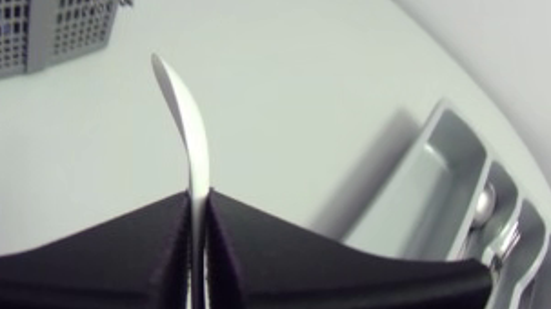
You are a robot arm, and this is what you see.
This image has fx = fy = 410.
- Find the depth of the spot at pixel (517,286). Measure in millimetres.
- 390 millimetres.
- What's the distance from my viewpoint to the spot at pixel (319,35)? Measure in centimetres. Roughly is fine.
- 50 centimetres.
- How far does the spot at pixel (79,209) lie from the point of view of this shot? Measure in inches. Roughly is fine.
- 10 inches.
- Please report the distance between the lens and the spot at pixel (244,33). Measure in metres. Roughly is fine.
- 0.44 metres.
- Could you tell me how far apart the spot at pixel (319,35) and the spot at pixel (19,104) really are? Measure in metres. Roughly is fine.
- 0.36 metres.
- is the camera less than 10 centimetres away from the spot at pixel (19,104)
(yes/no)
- No.
